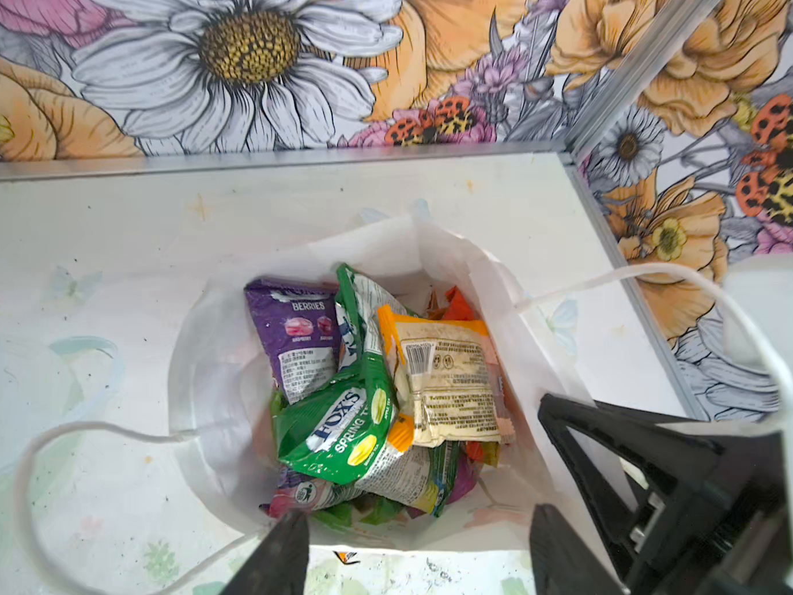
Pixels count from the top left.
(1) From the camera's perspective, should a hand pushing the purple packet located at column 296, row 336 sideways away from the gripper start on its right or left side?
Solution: right
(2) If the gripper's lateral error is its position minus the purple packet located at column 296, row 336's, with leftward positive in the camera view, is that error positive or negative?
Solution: negative
